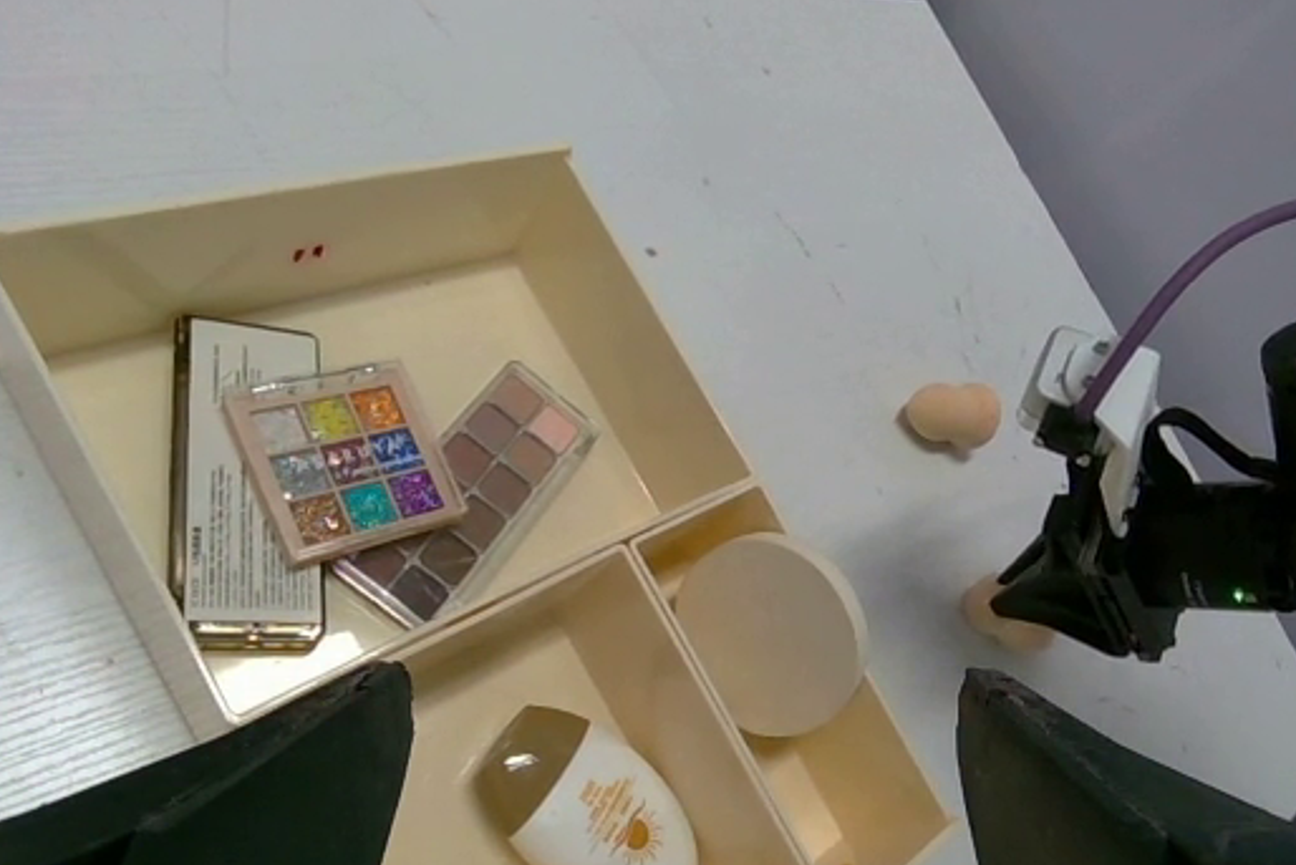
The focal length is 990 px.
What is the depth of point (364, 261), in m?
0.411
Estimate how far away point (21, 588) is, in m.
0.328
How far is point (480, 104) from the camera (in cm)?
50.1
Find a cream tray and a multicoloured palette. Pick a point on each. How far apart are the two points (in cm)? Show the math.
Cream tray: pixel (467, 268), depth ~ 45.9 cm
Multicoloured palette: pixel (349, 475), depth ~ 37.8 cm
Gap in the image plane ~ 10.7 cm
Depth gap = 45.9 - 37.8 = 8.1 cm
Distance = sqrt(gap in the image plane**2 + depth gap**2) = sqrt(10.7**2 + 8.1**2) = 13.4 cm
